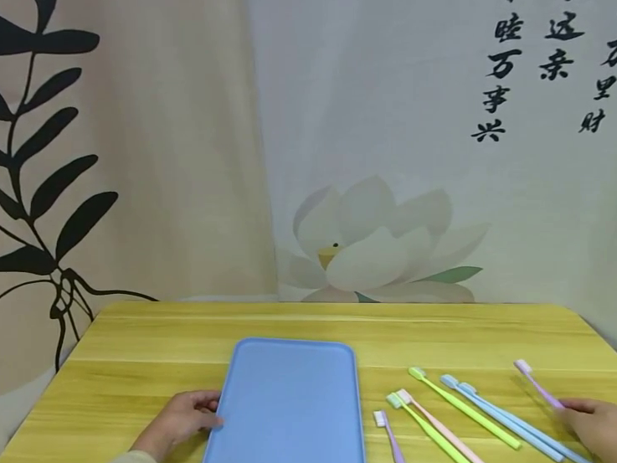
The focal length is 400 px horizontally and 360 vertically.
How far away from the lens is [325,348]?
74.3cm

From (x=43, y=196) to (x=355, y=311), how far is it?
2.136 feet

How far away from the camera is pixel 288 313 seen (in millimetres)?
840

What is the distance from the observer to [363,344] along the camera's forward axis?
763mm

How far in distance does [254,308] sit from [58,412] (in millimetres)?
410

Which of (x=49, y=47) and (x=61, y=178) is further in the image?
(x=61, y=178)

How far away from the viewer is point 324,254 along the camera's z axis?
0.819 meters

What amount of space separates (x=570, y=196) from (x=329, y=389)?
54.1cm

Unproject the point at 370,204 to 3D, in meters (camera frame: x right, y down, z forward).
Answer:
(0.111, -0.054, 0.766)

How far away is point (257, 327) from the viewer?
79.4 centimetres

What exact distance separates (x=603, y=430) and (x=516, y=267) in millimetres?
367

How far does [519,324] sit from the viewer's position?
839 mm

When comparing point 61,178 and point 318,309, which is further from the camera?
point 318,309

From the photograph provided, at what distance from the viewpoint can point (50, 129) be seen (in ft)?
2.033

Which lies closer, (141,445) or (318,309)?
(141,445)

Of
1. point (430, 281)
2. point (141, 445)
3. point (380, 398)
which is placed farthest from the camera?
point (430, 281)

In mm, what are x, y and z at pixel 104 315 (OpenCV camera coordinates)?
(-435, 199, 801)

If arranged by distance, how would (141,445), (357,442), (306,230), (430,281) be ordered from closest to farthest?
(141,445)
(357,442)
(306,230)
(430,281)

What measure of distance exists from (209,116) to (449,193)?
445 millimetres

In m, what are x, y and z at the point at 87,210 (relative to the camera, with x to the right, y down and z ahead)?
(-0.414, -0.045, 0.706)

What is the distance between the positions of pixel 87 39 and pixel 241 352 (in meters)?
0.624

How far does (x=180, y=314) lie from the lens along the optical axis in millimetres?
822

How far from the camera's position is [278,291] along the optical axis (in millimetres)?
865
